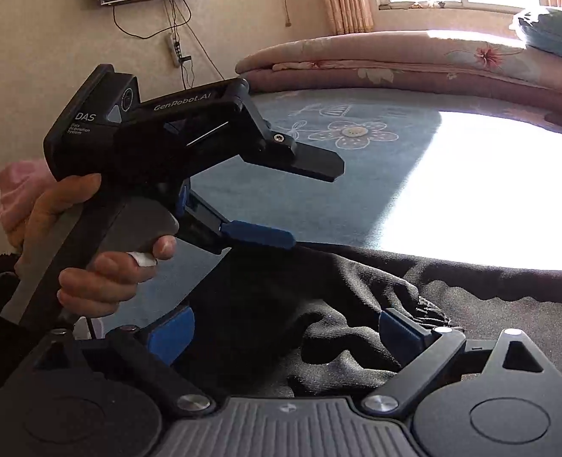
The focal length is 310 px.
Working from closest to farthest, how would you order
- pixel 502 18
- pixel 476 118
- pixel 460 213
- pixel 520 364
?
1. pixel 520 364
2. pixel 460 213
3. pixel 476 118
4. pixel 502 18

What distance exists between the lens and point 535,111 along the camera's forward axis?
599 millimetres

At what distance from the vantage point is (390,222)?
311mm

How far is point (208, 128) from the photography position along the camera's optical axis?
14.5 centimetres

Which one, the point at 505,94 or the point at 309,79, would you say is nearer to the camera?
the point at 505,94

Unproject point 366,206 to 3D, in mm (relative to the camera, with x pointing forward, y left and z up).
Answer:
(344, -95, 25)

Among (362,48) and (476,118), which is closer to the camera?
(476,118)

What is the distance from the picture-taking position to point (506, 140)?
45.6cm

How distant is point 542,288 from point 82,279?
12.81 inches

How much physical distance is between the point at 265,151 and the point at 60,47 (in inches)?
60.83

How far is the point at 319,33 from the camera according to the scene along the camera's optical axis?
2.30m

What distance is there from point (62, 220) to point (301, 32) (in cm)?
266.0

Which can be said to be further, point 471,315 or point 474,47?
point 474,47

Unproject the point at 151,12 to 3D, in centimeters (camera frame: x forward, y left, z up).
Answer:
(132.3, 70.3, 116.6)

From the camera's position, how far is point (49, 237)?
0.509 feet

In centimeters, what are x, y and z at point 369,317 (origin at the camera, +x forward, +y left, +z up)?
(19.8, -5.8, -5.8)

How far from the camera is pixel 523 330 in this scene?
172mm

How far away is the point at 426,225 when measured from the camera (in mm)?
296

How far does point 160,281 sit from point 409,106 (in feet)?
2.21

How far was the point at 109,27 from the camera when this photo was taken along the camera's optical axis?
3.856ft

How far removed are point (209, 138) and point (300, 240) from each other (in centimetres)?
18.2

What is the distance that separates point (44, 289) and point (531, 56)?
1087 mm

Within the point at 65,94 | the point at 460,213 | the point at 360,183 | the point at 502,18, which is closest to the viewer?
the point at 460,213
